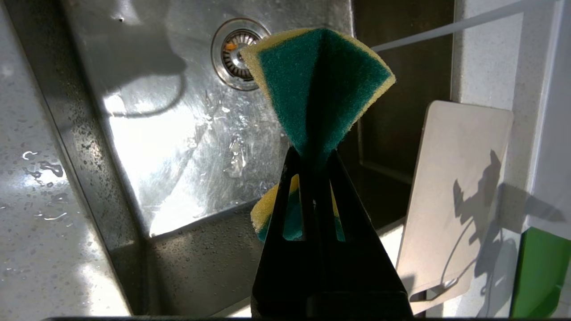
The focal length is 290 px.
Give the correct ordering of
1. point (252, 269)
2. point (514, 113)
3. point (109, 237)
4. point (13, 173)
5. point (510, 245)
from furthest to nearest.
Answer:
point (510, 245) → point (514, 113) → point (252, 269) → point (109, 237) → point (13, 173)

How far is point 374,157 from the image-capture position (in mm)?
629

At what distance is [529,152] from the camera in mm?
525

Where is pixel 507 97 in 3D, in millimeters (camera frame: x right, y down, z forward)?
(390, -118, 509)

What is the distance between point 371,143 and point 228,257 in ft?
1.249

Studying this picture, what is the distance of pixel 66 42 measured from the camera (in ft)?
1.106

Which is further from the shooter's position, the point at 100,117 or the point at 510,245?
the point at 510,245

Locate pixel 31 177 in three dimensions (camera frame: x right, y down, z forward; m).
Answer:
(-0.179, 0.009, 0.201)

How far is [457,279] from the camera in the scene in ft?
1.859

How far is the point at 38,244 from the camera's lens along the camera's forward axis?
209 millimetres

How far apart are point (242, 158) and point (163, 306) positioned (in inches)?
10.37

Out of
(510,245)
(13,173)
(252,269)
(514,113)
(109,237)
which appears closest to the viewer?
(13,173)

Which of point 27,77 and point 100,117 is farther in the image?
point 100,117

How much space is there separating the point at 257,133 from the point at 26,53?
13.85 inches

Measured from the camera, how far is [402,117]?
1.781ft

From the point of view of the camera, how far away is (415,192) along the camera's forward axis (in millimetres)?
437

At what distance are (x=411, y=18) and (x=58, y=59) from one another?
0.489 metres

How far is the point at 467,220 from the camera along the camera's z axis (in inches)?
21.06

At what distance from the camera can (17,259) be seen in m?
0.203

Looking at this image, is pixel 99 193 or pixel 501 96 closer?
pixel 99 193

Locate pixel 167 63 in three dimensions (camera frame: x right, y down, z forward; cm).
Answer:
(-17.9, -15.2, 43.5)

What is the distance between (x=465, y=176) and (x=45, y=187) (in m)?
0.557

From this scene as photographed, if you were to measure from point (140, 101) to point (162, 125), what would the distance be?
46mm
